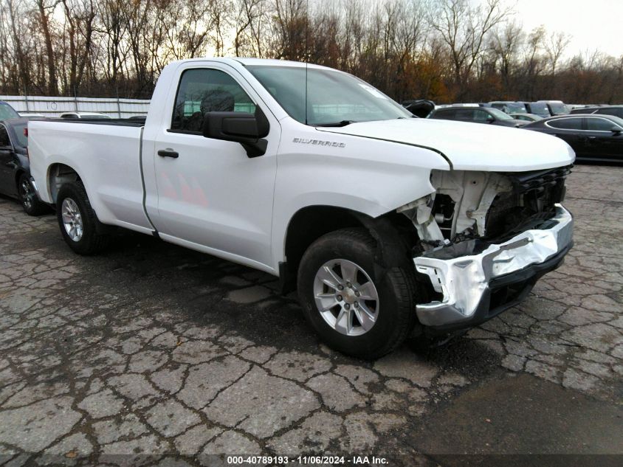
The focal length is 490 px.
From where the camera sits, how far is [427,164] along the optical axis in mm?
2577

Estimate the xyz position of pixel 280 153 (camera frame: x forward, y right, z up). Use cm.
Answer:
(326, -21, 53)

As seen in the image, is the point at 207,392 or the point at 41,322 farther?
the point at 41,322

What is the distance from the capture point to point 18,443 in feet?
8.01

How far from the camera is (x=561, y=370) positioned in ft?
10.1

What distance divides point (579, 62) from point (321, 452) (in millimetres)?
69930

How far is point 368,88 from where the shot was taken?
4.43m

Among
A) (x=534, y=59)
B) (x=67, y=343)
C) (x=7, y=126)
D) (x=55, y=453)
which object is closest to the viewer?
(x=55, y=453)

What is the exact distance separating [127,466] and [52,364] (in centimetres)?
126

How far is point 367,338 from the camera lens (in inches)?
118

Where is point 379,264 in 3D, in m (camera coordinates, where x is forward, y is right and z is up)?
(2.84, 0.39, -0.18)

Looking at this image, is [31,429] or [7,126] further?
[7,126]

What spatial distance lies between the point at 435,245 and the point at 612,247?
403 cm

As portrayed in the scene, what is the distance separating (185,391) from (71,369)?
0.84 m

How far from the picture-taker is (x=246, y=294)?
172 inches

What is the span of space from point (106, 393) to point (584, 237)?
576 cm

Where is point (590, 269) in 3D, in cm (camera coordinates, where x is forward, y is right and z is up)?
(491, 281, -37)

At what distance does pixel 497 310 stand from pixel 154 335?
2389 millimetres

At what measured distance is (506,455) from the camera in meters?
2.34

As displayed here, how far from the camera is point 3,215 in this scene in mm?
7641

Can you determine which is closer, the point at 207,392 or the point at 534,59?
the point at 207,392

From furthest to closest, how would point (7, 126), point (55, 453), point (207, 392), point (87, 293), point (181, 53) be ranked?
point (181, 53) → point (7, 126) → point (87, 293) → point (207, 392) → point (55, 453)

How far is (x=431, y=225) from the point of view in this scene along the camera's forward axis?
2813 mm
